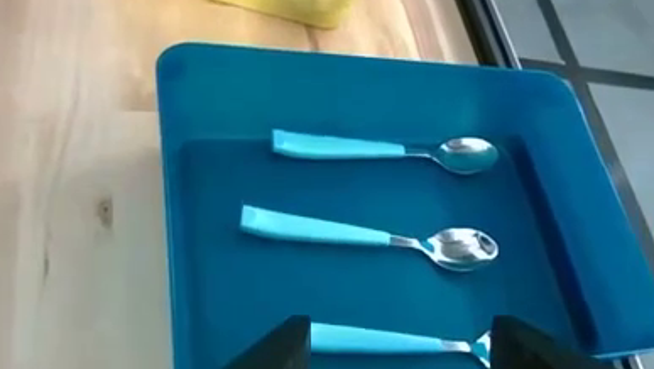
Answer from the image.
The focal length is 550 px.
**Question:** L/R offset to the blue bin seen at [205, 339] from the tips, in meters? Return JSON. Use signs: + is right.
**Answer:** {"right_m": -0.091}

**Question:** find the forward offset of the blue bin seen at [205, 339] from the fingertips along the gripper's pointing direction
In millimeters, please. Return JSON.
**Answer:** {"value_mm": 150}

